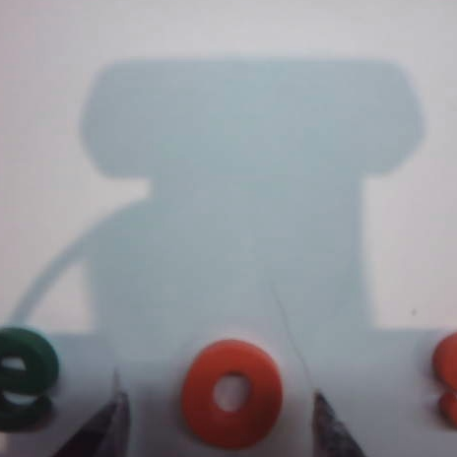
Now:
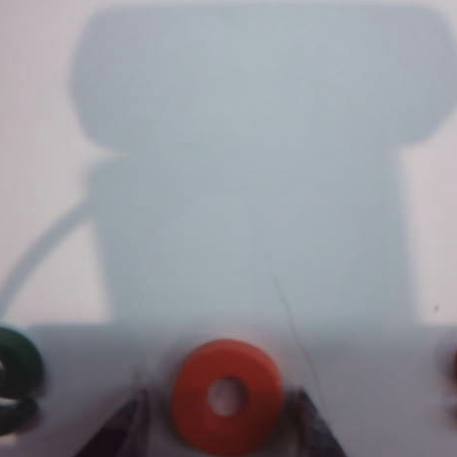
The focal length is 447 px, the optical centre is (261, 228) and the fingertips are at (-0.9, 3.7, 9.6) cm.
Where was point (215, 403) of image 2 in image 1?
[222, 398]
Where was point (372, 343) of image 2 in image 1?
[360, 344]
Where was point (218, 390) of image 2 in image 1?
[224, 385]
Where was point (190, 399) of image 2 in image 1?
[199, 394]
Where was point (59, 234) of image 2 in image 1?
[80, 252]
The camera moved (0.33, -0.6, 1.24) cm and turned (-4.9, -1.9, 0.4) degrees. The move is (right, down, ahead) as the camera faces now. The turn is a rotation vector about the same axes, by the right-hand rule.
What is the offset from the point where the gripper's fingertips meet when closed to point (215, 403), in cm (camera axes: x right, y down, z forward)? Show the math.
Match in image 1: (222, 398)
Lens distortion: small
Without the rotation = (222, 398) rotated by (4.9, 1.9, -0.4) degrees = (239, 355)
Shift in y = 355 - 403 = -48 px
Pixels from centre = 355 - 228 = 127 px
Depth = (focal length * move down - pixels from centre * move ahead) / shift = (447 * (-0.6) - 127 * 1.24) / (-48) = (-268.2 - 157.48) / (-48) = -425.68 / (-48) = 8.9 cm
Right of the camera = (x - centre x) * depth / focal length = (215 - 261) * 8.9 / 447 = -0.9 cm
Down from the camera = (y - centre y) * depth / focal length = (403 - 228) * 8.9 / 447 = 3.5 cm
From the fingertips = (right, down, depth) - fingertips = (-0.9, 3.5, 8.9) - (-0.9, 3.7, 9.6) = (0.0, -0.2, -0.7) cm
Would closing now pinch that exact spot? yes
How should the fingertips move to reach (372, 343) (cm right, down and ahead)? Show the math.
Match in image 1: (360, 344)
Lens distortion: small
Without the rotation = (360, 344) rotated by (4.9, 1.9, -0.4) degrees = (374, 304)
Shift in y = 304 - 343 = -39 px
Pixels from centre = 304 - 228 = 76 px
Depth = (focal length * move down - pixels from centre * move ahead) / shift = (447 * (-0.6) - 76 * 1.24) / (-39) = (-268.2 - 94.24) / (-39) = -362.44 / (-39) = 9.3 cm
Right of the camera = (x - centre x) * depth / focal length = (372 - 261) * 9.3 / 447 = 2.3 cm
Down from the camera = (y - centre y) * depth / focal length = (343 - 228) * 9.3 / 447 = 2.4 cm
From the fingertips = (right, down, depth) - fingertips = (2.3, 2.4, 9.3) - (-0.9, 3.7, 9.6) = (3.2, -1.3, -0.3) cm
Would closing now pinch that exact spot? maybe
